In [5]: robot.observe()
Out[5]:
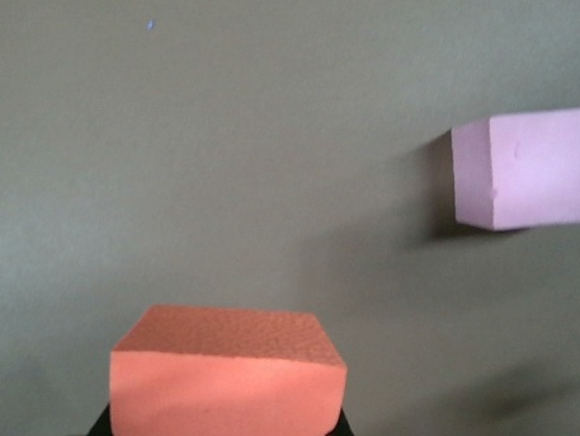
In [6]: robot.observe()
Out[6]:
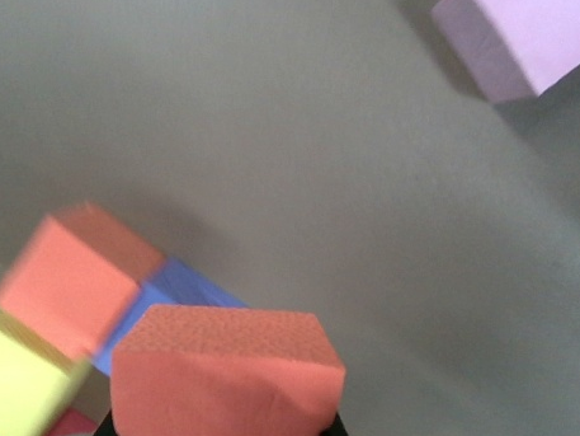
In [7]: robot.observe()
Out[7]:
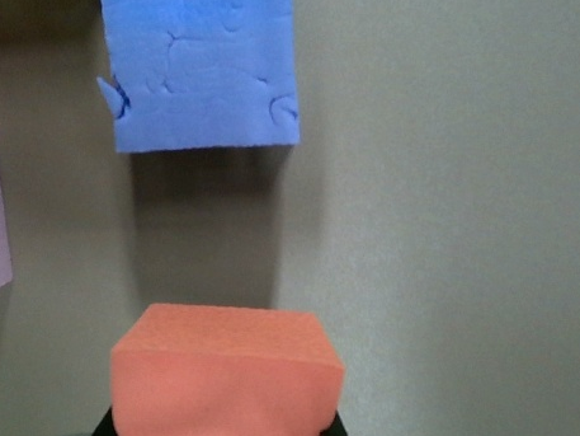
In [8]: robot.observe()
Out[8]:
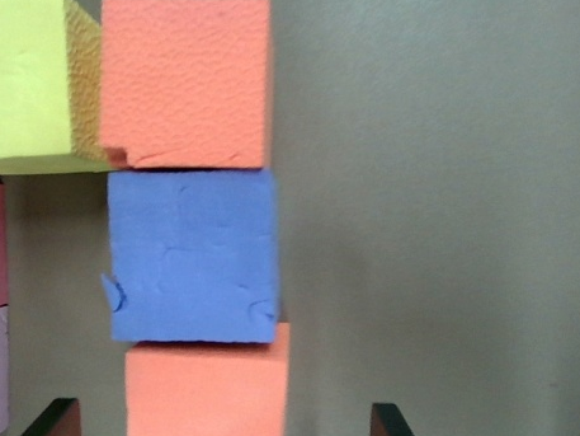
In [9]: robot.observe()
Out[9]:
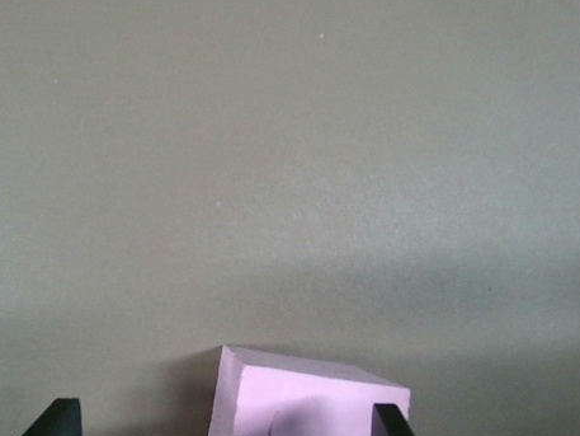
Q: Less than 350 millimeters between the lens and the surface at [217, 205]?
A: Yes.
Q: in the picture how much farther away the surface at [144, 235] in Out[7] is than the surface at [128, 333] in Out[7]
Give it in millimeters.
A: That's about 89 millimeters.
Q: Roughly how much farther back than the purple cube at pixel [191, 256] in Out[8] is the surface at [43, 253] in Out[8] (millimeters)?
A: 58 millimeters more distance.
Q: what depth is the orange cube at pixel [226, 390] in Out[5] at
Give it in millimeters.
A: That's 119 millimeters.
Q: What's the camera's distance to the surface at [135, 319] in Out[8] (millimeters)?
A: 172 millimeters, roughly.
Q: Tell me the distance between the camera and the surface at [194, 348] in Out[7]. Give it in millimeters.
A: Somewhere near 123 millimeters.
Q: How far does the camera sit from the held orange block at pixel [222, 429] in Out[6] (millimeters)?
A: The held orange block at pixel [222, 429] in Out[6] sits about 120 millimeters away.
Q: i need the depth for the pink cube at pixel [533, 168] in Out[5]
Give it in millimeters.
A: It's roughly 267 millimeters from the lens.
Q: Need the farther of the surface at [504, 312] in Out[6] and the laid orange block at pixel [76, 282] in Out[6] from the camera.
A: My answer is the surface at [504, 312] in Out[6].
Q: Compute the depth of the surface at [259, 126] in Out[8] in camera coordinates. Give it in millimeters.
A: It's 170 millimeters away.
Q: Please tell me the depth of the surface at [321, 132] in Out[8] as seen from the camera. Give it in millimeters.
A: Estimated at 229 millimeters.
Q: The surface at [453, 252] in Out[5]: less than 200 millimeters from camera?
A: No.
